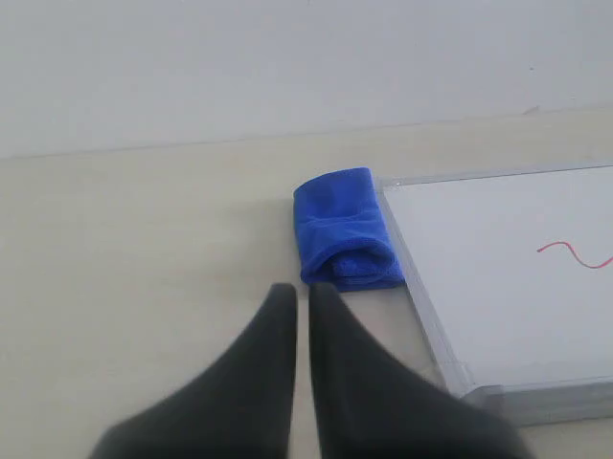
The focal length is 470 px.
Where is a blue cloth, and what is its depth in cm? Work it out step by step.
Pixel: (346, 251)
Edge pixels: (297, 239), (384, 225)
Size in the image = √((384 − 297)² + (239 − 225)²) = 88 px
Physical size ≈ 8.1 cm
Distance = focal length × physical size ÷ size in the image = 470 × 8.1 ÷ 88 = 43.3 cm
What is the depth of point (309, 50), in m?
0.62
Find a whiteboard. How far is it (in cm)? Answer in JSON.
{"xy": [515, 316], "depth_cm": 37.1}
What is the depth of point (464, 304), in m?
0.38
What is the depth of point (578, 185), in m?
0.53
